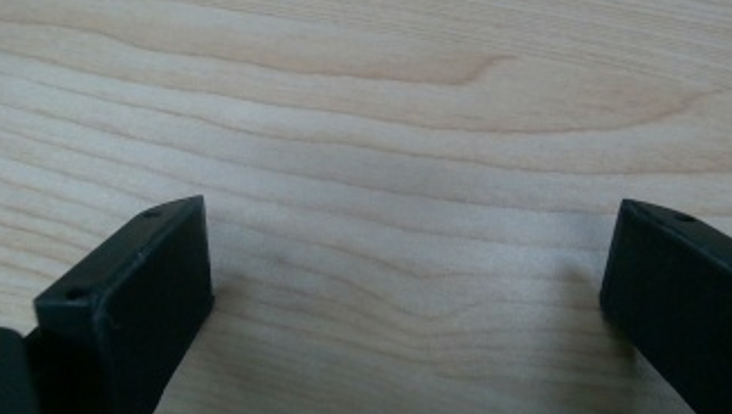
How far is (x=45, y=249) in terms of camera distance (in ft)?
0.344

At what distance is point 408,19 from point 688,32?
3.07 inches

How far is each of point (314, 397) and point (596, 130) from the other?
9.1 centimetres

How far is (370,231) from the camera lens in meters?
0.108

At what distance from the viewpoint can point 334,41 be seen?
0.133 meters

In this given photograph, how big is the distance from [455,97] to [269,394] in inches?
3.25

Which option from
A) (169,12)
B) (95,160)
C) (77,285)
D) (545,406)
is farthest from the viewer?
(169,12)

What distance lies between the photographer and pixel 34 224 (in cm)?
10.8

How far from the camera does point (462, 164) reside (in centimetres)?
11.6

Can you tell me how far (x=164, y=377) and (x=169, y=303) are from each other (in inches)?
0.44

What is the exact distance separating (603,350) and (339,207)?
0.061 meters

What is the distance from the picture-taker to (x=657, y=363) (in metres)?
0.077

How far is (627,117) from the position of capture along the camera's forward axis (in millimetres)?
122

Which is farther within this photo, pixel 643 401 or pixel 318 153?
pixel 318 153

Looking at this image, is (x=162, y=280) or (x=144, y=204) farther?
(x=144, y=204)

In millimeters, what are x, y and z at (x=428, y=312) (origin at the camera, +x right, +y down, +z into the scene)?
(13, 21, 99)

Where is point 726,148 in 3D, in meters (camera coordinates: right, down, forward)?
(0.087, -0.014, 0.118)

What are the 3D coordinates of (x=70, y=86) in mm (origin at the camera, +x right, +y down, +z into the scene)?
(-78, -32, 126)

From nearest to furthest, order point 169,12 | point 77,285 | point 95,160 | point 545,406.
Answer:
point 77,285 < point 545,406 < point 95,160 < point 169,12

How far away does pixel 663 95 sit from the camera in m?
0.126

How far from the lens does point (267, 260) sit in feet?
0.342

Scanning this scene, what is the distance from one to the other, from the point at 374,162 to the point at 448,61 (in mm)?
38
